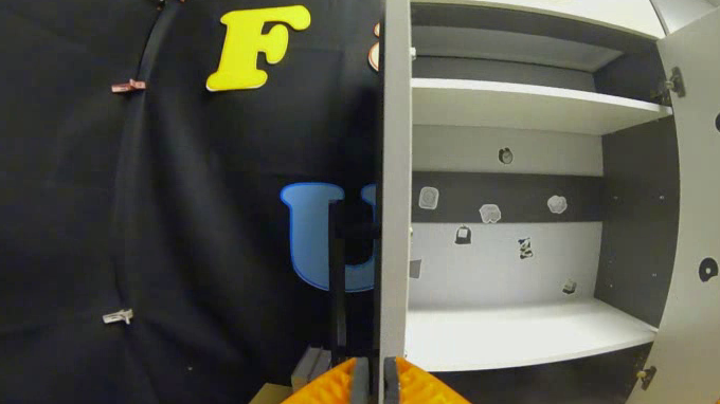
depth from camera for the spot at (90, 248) 654 mm, roughly.
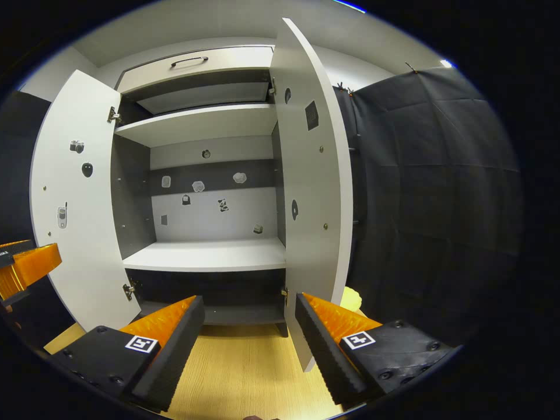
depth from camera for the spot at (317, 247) 239 mm, roughly.
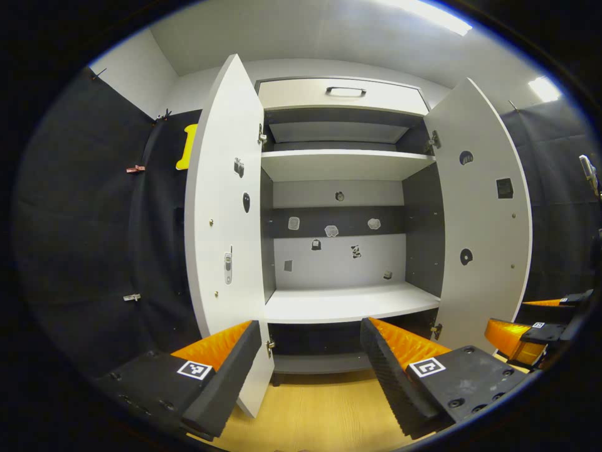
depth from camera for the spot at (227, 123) 254 mm, roughly.
